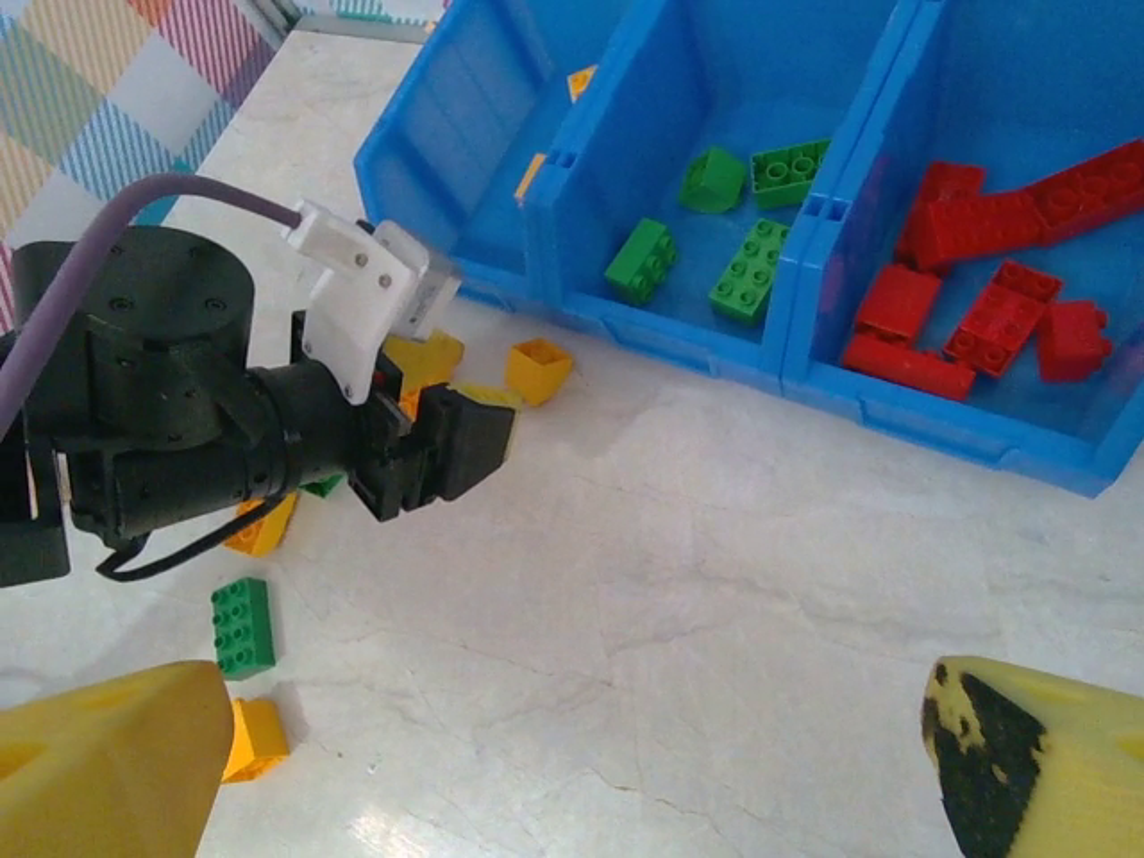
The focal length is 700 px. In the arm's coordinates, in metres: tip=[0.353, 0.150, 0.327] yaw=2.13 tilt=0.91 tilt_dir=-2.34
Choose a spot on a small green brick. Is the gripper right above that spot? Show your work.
Small green brick: at (740, 295)
Going straight down, the gripper lands at: (752, 727)
Offset right in the image ≈ 0.023 m
Offset up in the image ≈ 0.246 m
Image right, in the arm's axes = (cos(yaw), sin(yaw)) = (cos(2.13), sin(2.13)) = (-0.531, 0.848)
Image up, in the arm's axes = (-sin(yaw), cos(yaw)) = (-0.848, -0.531)
Move = offset right × image right + offset up × image up = 0.023 × (-0.531, 0.848) + 0.246 × (-0.848, -0.531) = (-0.221, -0.111) m
Target = tip + move = (0.353, 0.150) + (-0.221, -0.111) = (0.132, 0.039) m
Length of the move = √((-0.221)² + (-0.111)²) = 0.247 m
Lined up (within 0.02 m)? 0.247 ≥ 0.02, so no
